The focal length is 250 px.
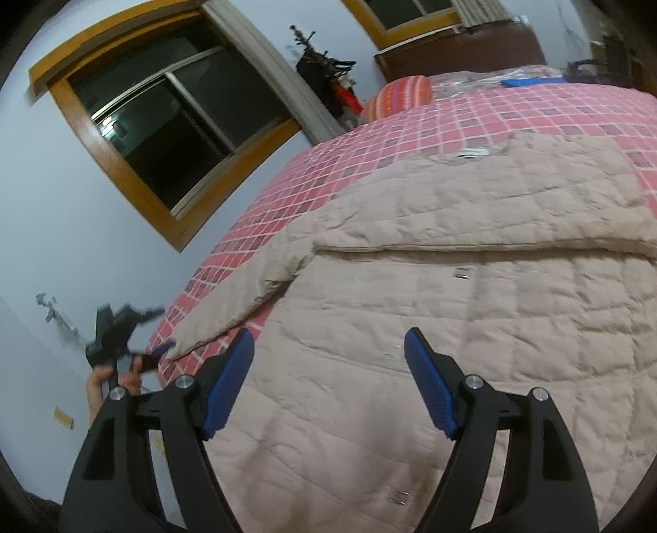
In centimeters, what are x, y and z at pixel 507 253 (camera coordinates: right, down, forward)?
(17.7, -1.7, 20.7)

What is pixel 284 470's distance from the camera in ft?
0.613

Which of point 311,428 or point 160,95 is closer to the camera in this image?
point 311,428

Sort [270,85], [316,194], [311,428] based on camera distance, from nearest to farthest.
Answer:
[311,428] < [316,194] < [270,85]

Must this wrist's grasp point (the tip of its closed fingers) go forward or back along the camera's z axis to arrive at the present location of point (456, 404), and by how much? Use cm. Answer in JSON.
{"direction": "back", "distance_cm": 6.2}

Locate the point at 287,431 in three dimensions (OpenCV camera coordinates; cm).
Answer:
(-4.3, 16.5, 21.8)

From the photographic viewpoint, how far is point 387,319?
0.247m

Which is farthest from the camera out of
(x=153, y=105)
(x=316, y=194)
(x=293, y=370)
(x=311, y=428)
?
(x=153, y=105)

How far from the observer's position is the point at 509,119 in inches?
14.12

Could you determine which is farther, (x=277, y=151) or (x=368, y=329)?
(x=277, y=151)

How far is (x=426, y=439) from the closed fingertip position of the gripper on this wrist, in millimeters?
119

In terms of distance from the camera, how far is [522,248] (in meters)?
0.190

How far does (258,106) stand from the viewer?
71.77 inches

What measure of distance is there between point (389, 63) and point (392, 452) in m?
3.210

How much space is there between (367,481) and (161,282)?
5.062 ft

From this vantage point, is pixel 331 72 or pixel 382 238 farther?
pixel 331 72

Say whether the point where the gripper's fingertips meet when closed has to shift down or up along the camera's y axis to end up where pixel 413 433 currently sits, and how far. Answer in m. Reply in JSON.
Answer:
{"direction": "down", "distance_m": 0.091}

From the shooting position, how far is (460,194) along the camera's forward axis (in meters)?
0.291

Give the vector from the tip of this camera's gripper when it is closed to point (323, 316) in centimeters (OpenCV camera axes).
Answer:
(-0.9, 1.8, 16.5)

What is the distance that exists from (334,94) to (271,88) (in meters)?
0.704

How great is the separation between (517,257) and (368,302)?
0.167 m

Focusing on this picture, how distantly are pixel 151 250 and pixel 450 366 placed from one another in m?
1.616

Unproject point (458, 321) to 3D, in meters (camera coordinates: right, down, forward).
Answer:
(0.113, 0.046, 0.200)

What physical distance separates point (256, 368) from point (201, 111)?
6.573 feet

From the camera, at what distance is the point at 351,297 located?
0.963 feet

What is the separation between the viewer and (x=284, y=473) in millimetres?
185

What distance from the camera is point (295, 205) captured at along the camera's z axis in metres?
0.630
